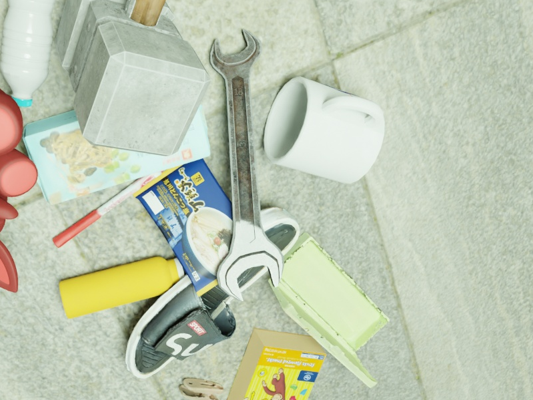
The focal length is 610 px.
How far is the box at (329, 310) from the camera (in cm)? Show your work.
Edges: (279, 281), (376, 381)
True size ≈ 17.0 cm
Apparent size = √((376 - 279)² + (381 - 281)²) = 139 px
Distance from the camera = focal length · true size / apparent size = 610 · 17.0 / 139 = 74.6 cm
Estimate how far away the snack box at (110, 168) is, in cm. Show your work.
Edges: (34, 164), (203, 113)
True size ≈ 17.7 cm
Apparent size = √((203 - 34)² + (164 - 113)²) = 177 px
Distance from the camera = focal length · true size / apparent size = 610 · 17.7 / 177 = 61.0 cm
